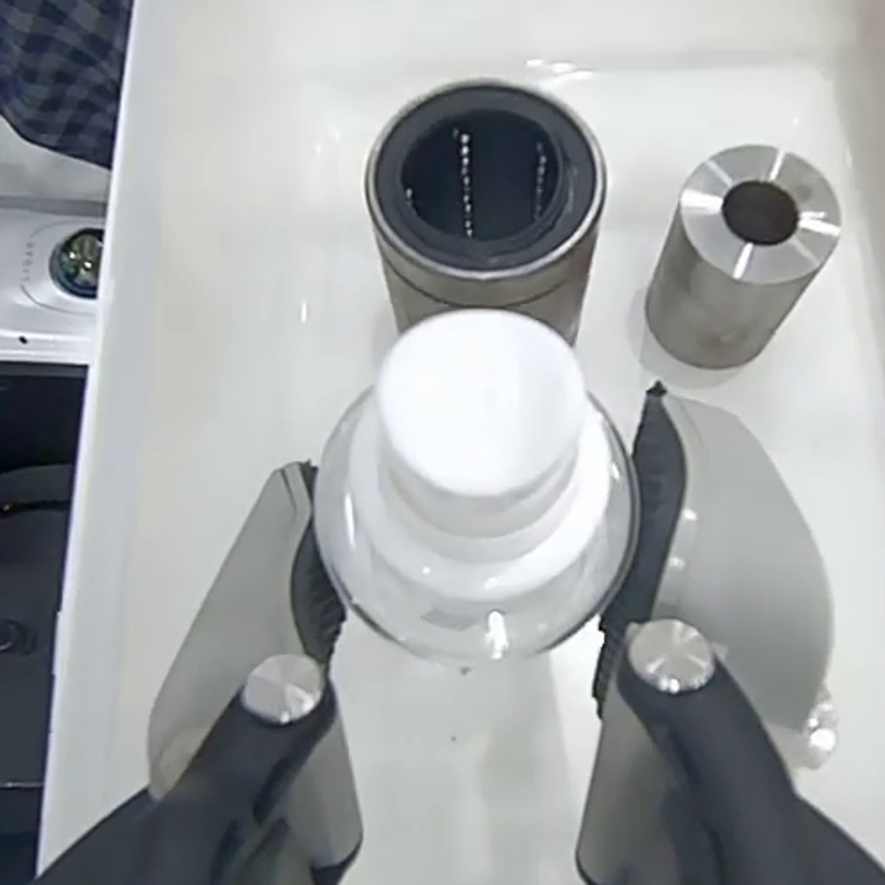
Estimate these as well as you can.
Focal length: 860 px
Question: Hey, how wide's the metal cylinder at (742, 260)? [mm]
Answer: 35 millimetres

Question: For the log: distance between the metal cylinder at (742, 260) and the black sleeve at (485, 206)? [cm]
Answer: 6.4 centimetres

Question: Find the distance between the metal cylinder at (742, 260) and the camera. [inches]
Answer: 7.7 inches

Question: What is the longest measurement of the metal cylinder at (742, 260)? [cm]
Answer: 6.1 centimetres

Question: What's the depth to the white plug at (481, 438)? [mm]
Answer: 86 millimetres

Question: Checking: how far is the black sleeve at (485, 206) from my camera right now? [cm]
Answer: 21.2 centimetres

